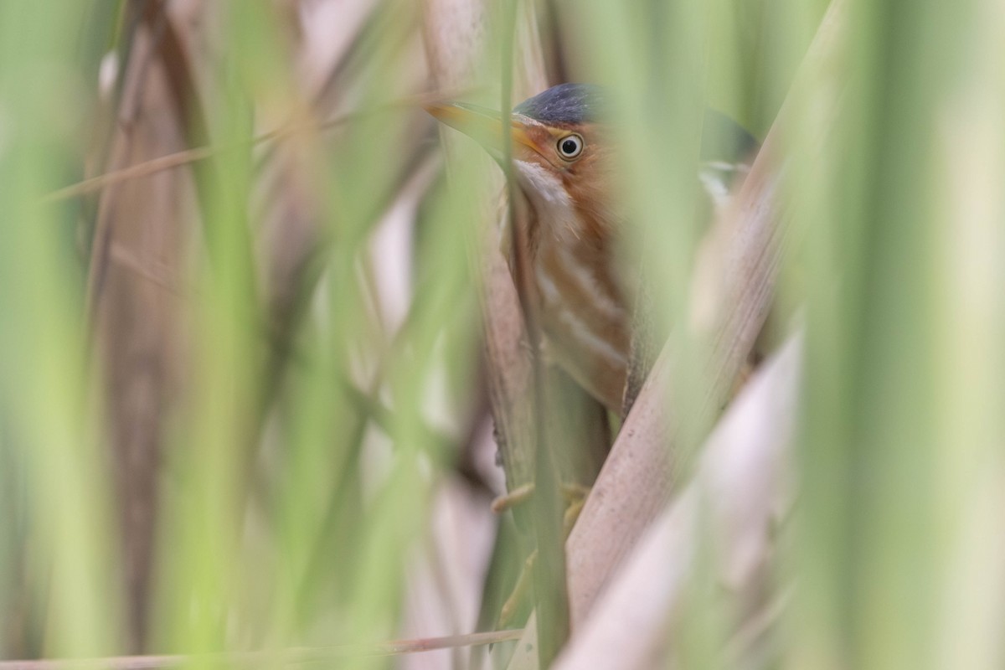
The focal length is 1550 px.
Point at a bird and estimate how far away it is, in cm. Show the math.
Pixel: (579, 221)
Edges: (562, 85), (613, 411)
Size in the image = √((613 − 562)² + (411 − 85)²) = 330 px
Real size ≈ 13.0 cm
Depth = focal length × real size ÷ size in the image = 1550 × 13.0 ÷ 330 = 61.1 cm
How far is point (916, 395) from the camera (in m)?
0.302
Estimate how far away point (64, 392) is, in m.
0.384
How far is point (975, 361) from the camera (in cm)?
30.3
